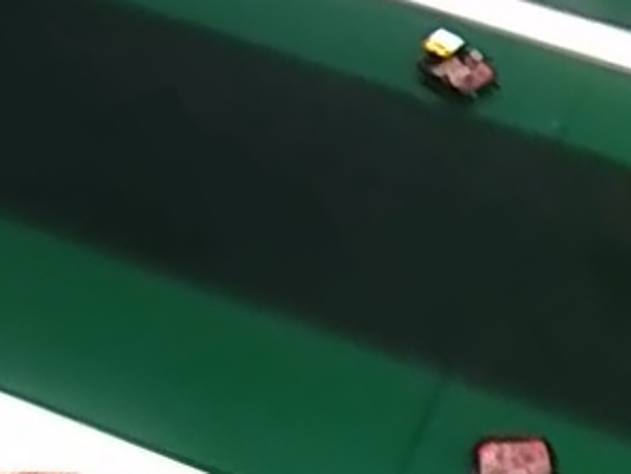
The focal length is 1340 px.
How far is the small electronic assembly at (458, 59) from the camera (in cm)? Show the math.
Opposite edges: (421, 44), (495, 86)
Actual size ≈ 5.3 cm
Apparent size = √((495 - 421)² + (86 - 44)²) = 85 px
Depth = focal length × actual size / apparent size = 1340 × 5.3 / 85 = 83.6 cm
